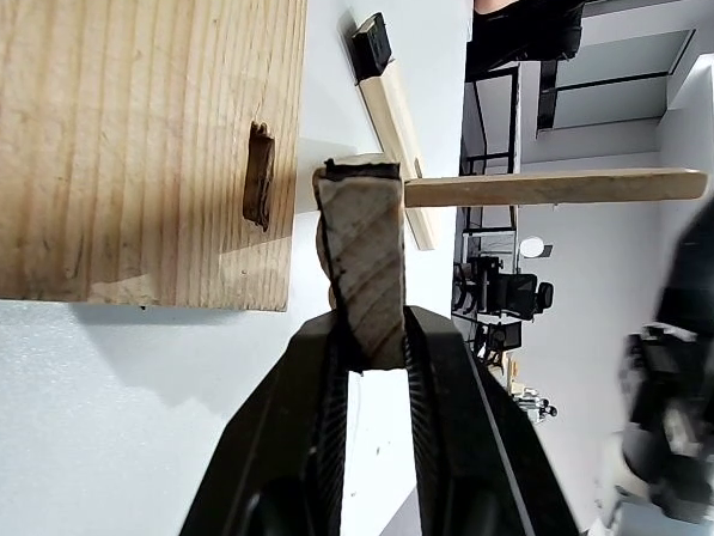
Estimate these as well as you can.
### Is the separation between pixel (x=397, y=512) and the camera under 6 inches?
no

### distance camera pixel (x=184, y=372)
The depth is 5.5 inches.

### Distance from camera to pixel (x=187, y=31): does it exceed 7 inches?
no

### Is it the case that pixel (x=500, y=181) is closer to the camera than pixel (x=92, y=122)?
no

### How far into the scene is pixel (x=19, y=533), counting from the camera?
Roughly 3.6 inches from the viewpoint.

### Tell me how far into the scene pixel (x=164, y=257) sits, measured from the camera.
Its depth is about 4.2 inches.

